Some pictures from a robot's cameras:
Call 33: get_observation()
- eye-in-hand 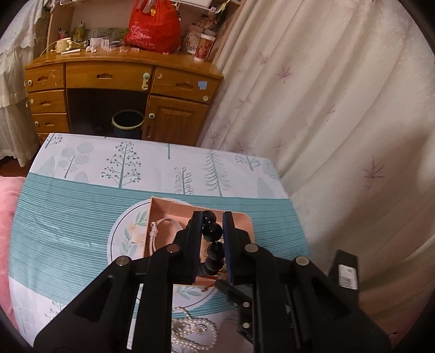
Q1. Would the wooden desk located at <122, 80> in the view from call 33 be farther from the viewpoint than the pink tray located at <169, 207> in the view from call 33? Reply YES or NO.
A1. YES

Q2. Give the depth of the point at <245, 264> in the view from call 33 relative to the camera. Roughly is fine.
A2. 75 mm

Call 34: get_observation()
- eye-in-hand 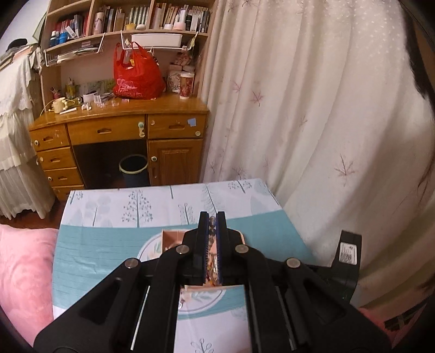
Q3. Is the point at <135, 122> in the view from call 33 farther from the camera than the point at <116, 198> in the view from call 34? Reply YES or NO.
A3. YES

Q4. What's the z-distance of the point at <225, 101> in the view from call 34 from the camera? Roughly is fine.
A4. 773 mm

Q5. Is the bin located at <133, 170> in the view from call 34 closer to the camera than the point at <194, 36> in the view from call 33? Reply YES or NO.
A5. NO

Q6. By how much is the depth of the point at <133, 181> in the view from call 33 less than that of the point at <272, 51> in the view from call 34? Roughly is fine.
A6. 154 mm

